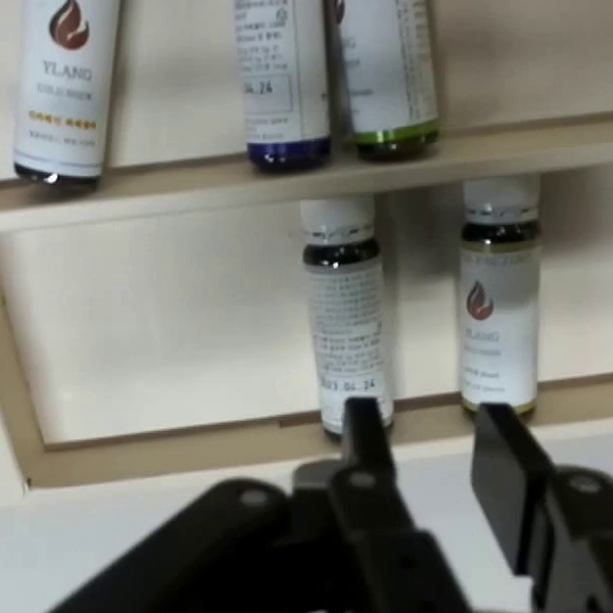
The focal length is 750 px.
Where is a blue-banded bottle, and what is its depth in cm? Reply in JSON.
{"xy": [284, 67], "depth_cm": 19.6}
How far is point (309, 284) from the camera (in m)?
0.235
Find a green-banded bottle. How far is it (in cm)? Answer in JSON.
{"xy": [393, 74], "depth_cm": 20.1}
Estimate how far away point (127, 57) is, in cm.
21.2
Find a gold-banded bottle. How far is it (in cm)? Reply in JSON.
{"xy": [503, 324], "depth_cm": 23.1}
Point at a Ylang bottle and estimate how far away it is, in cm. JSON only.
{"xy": [63, 88], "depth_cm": 19.7}
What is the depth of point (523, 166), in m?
0.212
